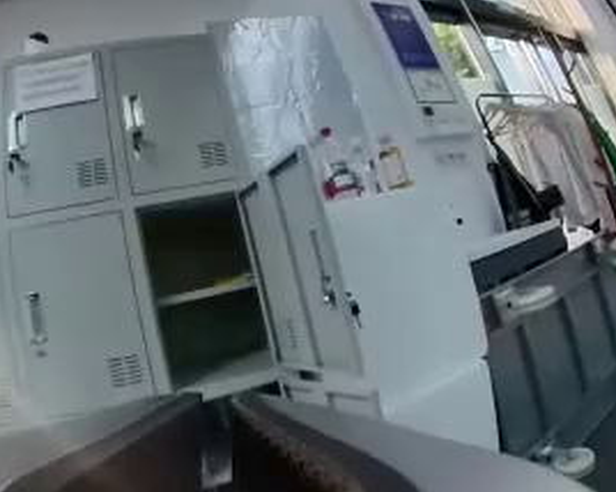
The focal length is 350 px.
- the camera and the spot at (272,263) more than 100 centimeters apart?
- No
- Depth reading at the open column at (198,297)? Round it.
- Approximately 75 centimeters
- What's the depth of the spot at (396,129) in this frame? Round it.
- Approximately 164 centimeters
